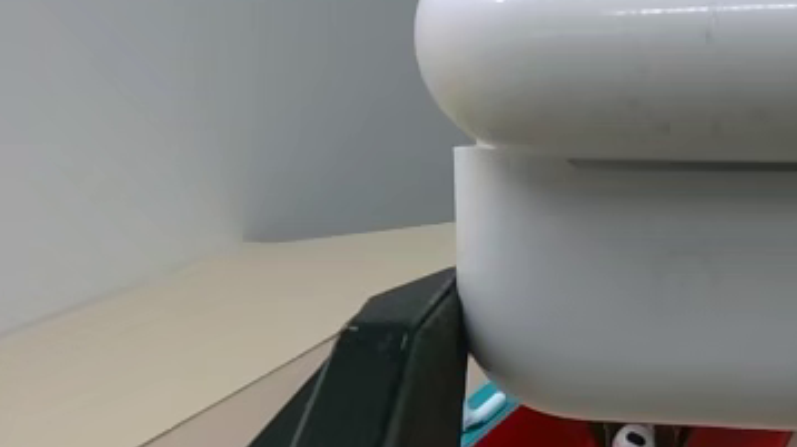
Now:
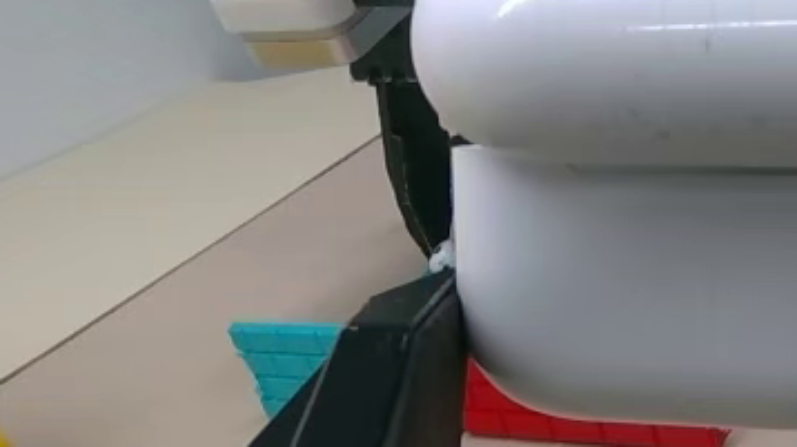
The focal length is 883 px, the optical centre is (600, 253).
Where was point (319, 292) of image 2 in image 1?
hidden
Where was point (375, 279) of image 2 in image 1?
hidden
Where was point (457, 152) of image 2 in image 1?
on the gripper
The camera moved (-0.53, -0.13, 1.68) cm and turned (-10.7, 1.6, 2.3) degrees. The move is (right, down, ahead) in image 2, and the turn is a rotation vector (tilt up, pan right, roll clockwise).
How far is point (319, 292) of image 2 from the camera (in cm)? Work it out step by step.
Same point in image 1: hidden, so can't triangulate
Depth ≈ 33.9 cm
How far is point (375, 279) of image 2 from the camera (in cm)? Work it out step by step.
Same point in image 1: hidden, so can't triangulate
Depth ≈ 33.9 cm
